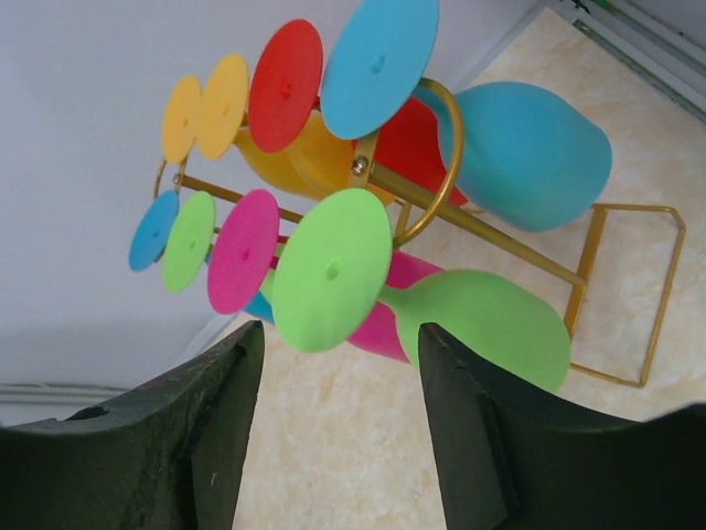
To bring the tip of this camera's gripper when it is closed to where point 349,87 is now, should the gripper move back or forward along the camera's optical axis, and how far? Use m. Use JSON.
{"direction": "forward", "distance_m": 0.057}

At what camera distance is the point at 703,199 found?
14.90 inches

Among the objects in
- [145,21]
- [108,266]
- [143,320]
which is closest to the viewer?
[145,21]

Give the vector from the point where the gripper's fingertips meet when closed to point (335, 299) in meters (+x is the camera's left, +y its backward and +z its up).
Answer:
(0.003, -0.030, 0.007)

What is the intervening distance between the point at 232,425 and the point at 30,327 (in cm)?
89.4

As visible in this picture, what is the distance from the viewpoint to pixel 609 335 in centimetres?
40.4

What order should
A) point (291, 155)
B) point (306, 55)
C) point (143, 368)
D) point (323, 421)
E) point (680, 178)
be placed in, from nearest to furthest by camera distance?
point (306, 55), point (291, 155), point (680, 178), point (323, 421), point (143, 368)

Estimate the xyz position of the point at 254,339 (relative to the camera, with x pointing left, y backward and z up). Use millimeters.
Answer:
(30, -131, -21)

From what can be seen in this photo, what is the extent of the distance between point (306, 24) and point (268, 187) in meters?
0.470

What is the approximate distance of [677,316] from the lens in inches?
14.58

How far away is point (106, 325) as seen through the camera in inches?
33.54

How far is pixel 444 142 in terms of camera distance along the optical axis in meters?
0.243

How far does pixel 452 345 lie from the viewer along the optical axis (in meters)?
0.116

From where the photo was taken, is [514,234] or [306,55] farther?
[514,234]

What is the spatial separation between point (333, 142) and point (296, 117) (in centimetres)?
10.6

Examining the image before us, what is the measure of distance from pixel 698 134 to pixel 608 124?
8.2 cm

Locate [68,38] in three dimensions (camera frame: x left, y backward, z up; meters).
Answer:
(0.307, -0.461, 0.249)

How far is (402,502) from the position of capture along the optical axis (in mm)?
514

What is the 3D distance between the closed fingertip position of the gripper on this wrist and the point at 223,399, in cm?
5.8

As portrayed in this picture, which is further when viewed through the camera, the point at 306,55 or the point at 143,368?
the point at 143,368

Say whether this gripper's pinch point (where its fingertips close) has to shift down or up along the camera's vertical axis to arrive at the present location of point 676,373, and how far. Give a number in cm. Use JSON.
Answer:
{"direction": "down", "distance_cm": 6.9}

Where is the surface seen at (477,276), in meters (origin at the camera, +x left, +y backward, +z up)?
(-0.069, -0.241, -0.004)

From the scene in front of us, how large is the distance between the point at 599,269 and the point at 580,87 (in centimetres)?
21.7

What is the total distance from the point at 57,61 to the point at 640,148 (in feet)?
2.054

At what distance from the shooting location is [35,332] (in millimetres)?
807

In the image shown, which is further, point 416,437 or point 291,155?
point 416,437

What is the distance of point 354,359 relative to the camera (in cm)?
62.6
